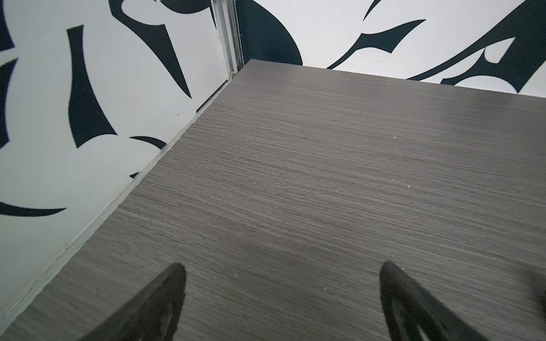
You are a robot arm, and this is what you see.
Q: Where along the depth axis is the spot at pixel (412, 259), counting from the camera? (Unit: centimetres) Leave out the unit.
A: 16.9
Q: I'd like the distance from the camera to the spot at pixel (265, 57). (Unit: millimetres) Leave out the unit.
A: 445
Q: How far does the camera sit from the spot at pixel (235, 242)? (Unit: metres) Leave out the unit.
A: 0.184
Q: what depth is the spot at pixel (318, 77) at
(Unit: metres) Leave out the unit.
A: 0.393
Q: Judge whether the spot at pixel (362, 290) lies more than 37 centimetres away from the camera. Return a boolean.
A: false
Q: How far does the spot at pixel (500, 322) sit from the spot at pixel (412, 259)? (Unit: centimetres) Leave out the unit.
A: 5.8
